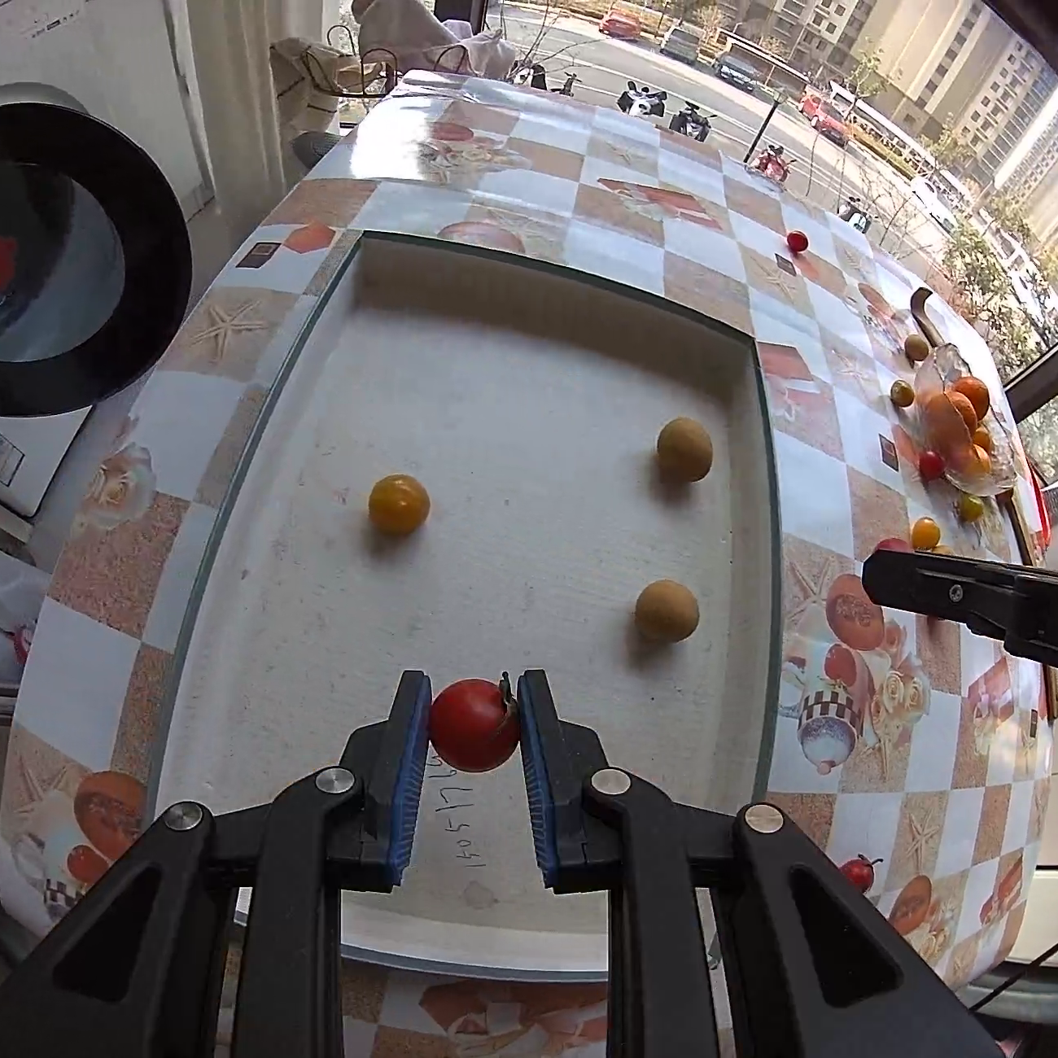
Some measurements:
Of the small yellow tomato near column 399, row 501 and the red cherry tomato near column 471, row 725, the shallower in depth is the red cherry tomato.
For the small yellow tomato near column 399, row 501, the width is 22 mm.
